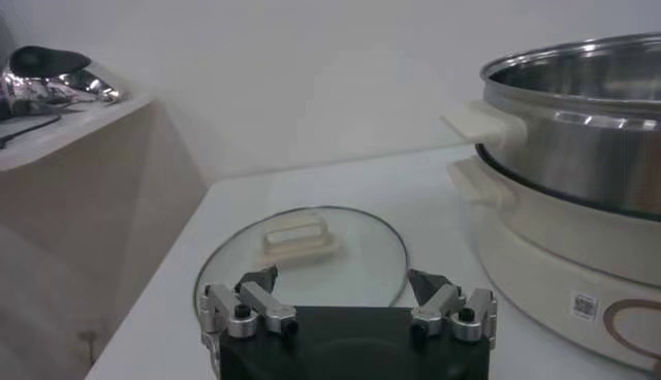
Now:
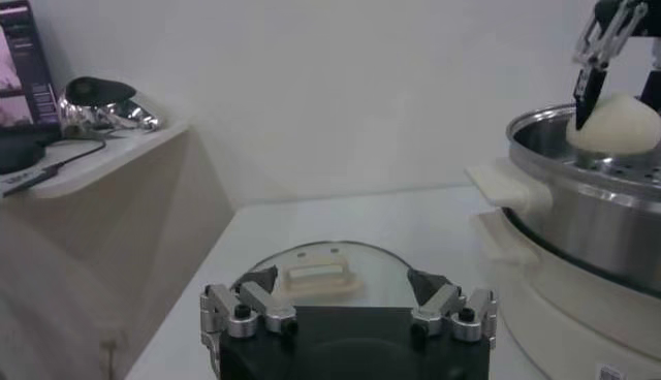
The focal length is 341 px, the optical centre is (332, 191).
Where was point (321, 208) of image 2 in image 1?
[298, 177]
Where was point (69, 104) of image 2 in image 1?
[16, 78]
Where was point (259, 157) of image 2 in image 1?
[231, 128]
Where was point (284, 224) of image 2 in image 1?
[260, 195]
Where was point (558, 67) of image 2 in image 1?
[528, 23]
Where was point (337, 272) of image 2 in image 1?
[315, 234]
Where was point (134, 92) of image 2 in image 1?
[89, 61]
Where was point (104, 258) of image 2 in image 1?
[73, 245]
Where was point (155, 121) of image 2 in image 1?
[115, 93]
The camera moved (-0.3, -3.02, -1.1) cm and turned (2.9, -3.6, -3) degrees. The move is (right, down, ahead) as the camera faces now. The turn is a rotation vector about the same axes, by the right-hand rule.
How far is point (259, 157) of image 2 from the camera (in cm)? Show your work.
Same point in image 1: (231, 128)
Lens distortion: small
Corrected for the turn = (231, 128) rotated by (-2.9, 3.6, 3) degrees = (258, 142)
Disparity in y = 142 - 157 = -15 px
Pixels from centre = 142 - 191 = -49 px
Depth = (focal length × move down - pixels from centre × move ahead) / disparity = (341 × (-3.02) - (-49) × (-1.1)) / (-15) = (-1029.82 - 53.9) / (-15) = -1083.72 / (-15) = 72.2 cm
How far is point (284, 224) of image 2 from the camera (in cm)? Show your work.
Same point in image 1: (260, 195)
Lens distortion: small
Corrected for the turn = (260, 195) rotated by (-2.9, 3.6, 3) degrees = (281, 209)
Disparity in y = 209 - 224 = -15 px
Pixels from centre = 209 - 191 = 18 px
Depth = (focal length × move down - pixels from centre × move ahead) / disparity = (341 × (-3.02) - 18 × (-1.1)) / (-15) = (-1029.82 - (-19.8)) / (-15) = -1010.02 / (-15) = 67.3 cm
